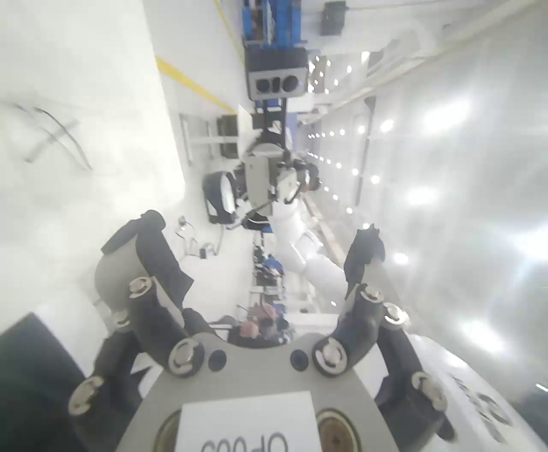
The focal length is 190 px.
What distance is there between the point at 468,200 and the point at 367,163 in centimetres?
278.1

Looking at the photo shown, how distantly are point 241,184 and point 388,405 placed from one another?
202 mm

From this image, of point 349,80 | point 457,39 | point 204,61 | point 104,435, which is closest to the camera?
point 104,435

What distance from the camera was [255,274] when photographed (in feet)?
17.814

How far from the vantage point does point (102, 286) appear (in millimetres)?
73

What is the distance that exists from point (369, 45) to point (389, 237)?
4813 mm

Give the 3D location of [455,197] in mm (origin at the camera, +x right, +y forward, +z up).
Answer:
(3691, 3681, 514)

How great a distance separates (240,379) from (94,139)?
43.1 centimetres

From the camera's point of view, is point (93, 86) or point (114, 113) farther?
point (114, 113)

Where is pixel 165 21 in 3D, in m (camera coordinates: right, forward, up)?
(-0.854, 1.671, 1.774)

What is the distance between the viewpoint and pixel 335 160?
22.774ft

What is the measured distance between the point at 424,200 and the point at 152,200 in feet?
17.706

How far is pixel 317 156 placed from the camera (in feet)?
23.275

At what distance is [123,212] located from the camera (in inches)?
15.08

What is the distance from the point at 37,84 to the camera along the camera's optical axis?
0.246m

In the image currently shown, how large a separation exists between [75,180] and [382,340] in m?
0.413

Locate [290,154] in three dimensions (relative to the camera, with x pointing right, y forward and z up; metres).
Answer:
(0.032, 0.226, 0.083)

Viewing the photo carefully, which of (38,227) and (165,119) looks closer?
(38,227)

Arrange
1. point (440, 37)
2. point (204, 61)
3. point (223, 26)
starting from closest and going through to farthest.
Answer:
point (204, 61) → point (223, 26) → point (440, 37)

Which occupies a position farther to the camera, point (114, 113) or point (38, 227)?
point (114, 113)

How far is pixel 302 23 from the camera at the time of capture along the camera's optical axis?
453.9cm

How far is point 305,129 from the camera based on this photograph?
685.8 centimetres

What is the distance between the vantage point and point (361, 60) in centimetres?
531.7
